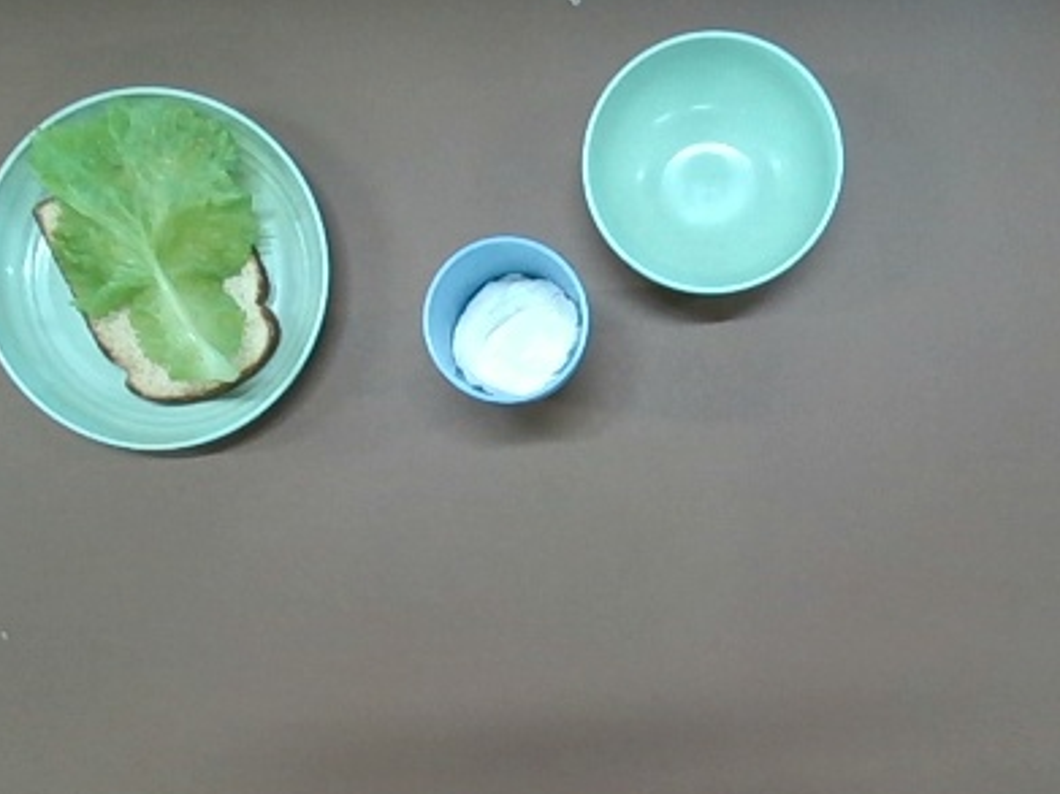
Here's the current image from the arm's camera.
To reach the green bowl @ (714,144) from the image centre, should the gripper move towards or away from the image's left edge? away from
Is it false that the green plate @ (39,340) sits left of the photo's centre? no
